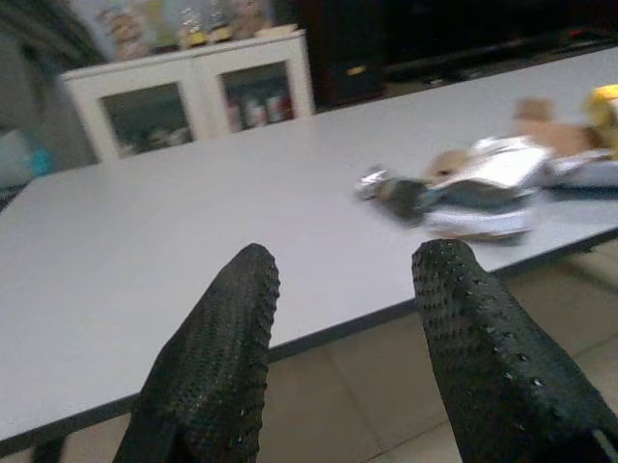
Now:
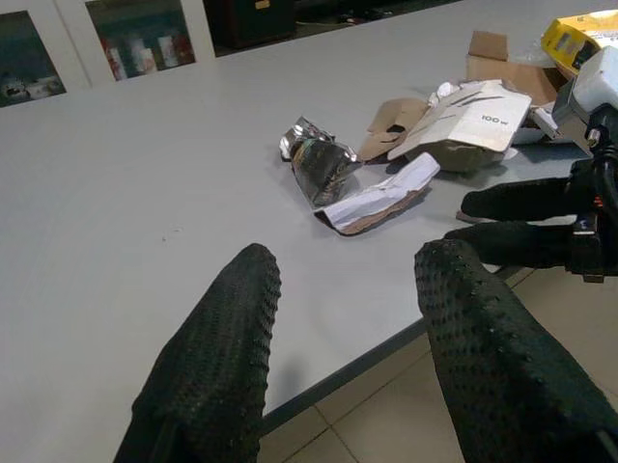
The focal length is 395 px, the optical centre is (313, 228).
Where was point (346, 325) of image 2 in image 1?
[371, 296]
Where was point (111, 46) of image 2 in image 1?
[232, 106]
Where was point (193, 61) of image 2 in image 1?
[294, 117]
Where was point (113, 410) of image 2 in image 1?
hidden
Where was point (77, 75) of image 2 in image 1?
[204, 127]
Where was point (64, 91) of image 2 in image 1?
[192, 139]
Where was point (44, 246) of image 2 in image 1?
[183, 238]
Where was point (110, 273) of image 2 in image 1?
[224, 256]
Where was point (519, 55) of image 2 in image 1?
[574, 115]
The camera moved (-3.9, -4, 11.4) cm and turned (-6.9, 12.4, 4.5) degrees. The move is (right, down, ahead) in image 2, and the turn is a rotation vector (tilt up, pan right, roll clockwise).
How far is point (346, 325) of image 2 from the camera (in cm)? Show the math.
In image 1: (371, 296)
Lens distortion: small
With the camera's turn undone = (371, 296) rotated by (6.9, -12.4, -4.5) degrees = (288, 246)
Parallax in y = 246 - 325 = -79 px
Pixels from centre = 246 - 228 = 18 px
Depth = (focal length × move down - pixels from centre × move ahead) / parallax = (395 × (-4) - 18 × 11.4) / (-79) = (-1580 - 205.2) / (-79) = -1785.2 / (-79) = 22.6 cm
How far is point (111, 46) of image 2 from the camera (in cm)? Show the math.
In image 1: (232, 106)
Lens distortion: small
With the camera's turn undone = (232, 106) rotated by (6.9, -12.4, -4.5) degrees = (118, 51)
Parallax in x = 118 - 111 = 7 px, too small to triangulate
Estimated depth ≈ 99.8 cm
